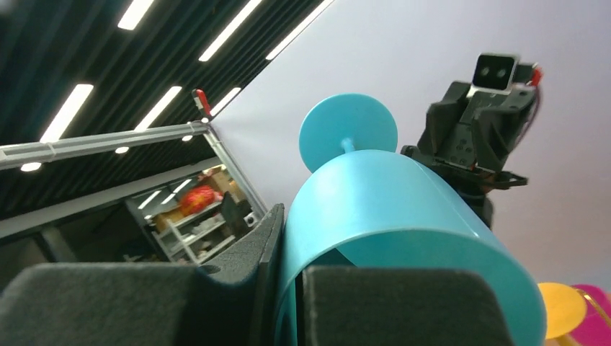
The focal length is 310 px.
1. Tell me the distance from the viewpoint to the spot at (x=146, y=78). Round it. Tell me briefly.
About 259 centimeters from the camera.
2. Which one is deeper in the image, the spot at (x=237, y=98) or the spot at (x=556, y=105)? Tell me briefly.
I'd go with the spot at (x=237, y=98).
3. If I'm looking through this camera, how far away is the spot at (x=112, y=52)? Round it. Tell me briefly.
217 centimeters, roughly.
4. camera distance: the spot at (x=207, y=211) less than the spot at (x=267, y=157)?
Nope.
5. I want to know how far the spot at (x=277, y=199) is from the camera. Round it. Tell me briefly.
Its depth is about 101 centimeters.
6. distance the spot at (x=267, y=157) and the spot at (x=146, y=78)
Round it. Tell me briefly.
Looks like 213 centimeters.
